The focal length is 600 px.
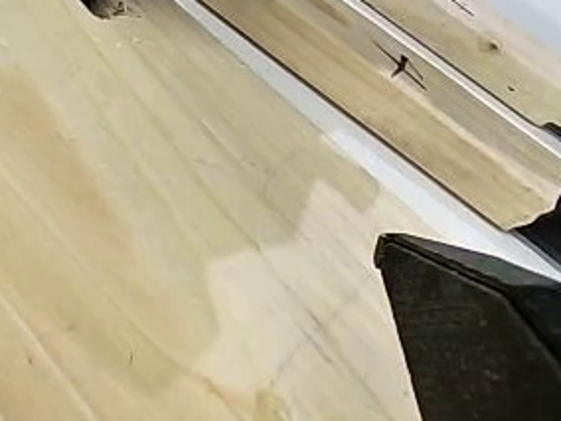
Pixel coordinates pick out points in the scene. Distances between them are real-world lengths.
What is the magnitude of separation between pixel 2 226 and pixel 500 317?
0.259 ft

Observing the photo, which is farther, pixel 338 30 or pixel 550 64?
pixel 550 64

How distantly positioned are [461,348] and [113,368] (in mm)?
53

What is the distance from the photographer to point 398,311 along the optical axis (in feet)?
0.342

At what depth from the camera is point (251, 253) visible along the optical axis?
0.129 metres

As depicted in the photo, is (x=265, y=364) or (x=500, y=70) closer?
(x=265, y=364)

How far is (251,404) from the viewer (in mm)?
108

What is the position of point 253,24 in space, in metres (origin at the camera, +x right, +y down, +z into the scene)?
(-0.010, -0.068, 0.221)

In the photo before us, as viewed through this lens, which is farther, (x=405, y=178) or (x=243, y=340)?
(x=405, y=178)

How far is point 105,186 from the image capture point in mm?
119

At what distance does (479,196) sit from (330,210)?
0.312 ft

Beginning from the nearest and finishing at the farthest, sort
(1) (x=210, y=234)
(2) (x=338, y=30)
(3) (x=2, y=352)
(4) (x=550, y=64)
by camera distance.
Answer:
(3) (x=2, y=352) → (1) (x=210, y=234) → (2) (x=338, y=30) → (4) (x=550, y=64)

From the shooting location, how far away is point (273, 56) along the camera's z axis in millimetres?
227

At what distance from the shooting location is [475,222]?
8.95 inches

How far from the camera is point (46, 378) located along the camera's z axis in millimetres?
91

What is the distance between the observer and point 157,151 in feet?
0.435

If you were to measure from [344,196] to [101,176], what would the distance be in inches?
2.61

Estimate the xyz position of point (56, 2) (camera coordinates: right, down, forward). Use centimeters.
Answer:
(-5.6, -5.3, 14.2)

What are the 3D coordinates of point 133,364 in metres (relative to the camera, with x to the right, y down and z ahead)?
(-0.025, 0.026, 0.100)

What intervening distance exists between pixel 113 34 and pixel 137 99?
2.2 cm

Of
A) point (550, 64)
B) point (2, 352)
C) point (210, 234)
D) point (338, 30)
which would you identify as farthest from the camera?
point (550, 64)

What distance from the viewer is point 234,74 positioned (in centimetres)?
16.8

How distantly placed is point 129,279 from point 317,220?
53 mm
